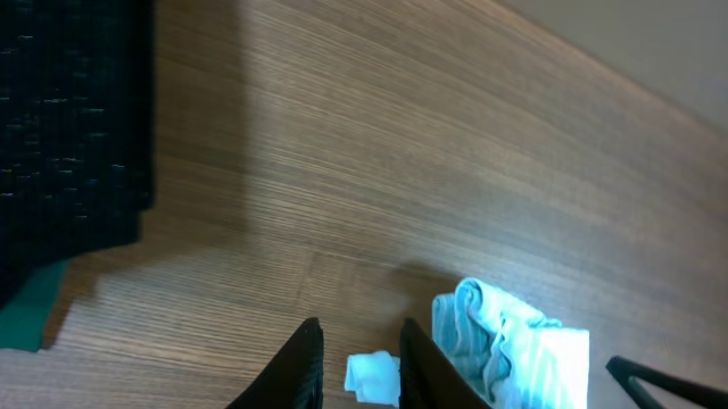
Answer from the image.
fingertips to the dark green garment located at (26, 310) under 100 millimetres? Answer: No
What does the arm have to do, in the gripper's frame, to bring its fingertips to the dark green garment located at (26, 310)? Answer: You'd move 19.6 centimetres to the left, 7.7 centimetres down and 9.3 centimetres forward.
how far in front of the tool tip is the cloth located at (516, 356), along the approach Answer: About 13.3 centimetres along the axis.
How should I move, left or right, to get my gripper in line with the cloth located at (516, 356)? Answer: Right.
